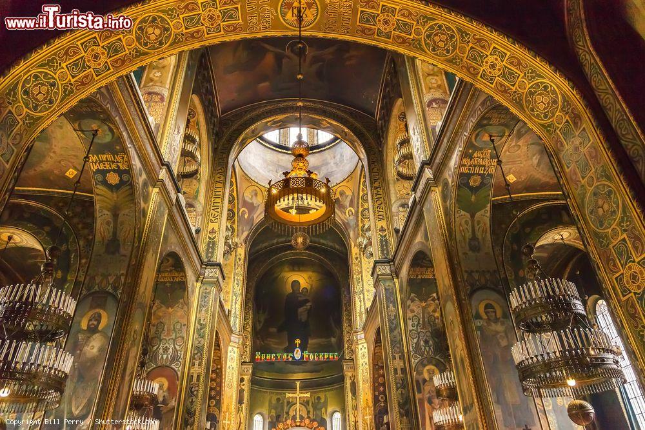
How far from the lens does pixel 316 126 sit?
525 inches

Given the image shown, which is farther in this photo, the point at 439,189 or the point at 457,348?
the point at 439,189

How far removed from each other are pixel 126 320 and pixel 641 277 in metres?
5.68

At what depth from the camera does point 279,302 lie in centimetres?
2172

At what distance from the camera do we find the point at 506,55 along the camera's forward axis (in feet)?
13.5

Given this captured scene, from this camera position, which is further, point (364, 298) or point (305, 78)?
point (364, 298)

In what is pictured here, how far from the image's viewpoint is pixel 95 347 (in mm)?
5609

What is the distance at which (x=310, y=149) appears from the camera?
1780 cm

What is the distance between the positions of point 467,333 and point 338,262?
1524 cm

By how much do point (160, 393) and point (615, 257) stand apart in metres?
7.99

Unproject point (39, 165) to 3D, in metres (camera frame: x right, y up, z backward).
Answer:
(-5.16, 0.90, -7.96)

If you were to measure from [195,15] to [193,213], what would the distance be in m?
6.82

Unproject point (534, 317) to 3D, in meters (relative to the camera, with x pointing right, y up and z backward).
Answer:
(2.49, -1.21, -5.14)

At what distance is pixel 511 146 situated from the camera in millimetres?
7387

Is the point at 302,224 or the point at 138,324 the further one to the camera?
the point at 302,224

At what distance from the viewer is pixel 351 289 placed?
1752cm

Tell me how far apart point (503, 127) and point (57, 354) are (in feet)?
21.0

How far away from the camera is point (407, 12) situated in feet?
14.6

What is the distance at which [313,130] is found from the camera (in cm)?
1870

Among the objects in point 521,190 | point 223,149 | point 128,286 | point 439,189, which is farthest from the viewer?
point 223,149

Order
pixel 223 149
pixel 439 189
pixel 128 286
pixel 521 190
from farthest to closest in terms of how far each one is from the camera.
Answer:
pixel 223 149 → pixel 521 190 → pixel 439 189 → pixel 128 286

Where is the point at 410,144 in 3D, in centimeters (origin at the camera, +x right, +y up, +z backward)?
(203, 162, -1009)

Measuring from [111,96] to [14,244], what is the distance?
19.8 ft
